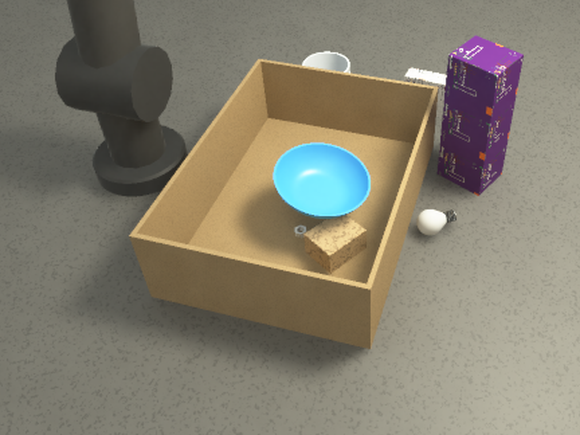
distance from camera to the bulb located at (434, 220)	91 cm.
distance from camera to the box located at (334, 242)	88 cm.
distance from camera to pixel (320, 426)	76 cm.
distance from camera to pixel (361, 371)	80 cm.
distance from camera to pixel (399, 120)	104 cm.
distance from camera to pixel (278, 95)	110 cm.
pixel (179, 118) camera distance	117 cm.
pixel (258, 270) distance from viewpoint	78 cm.
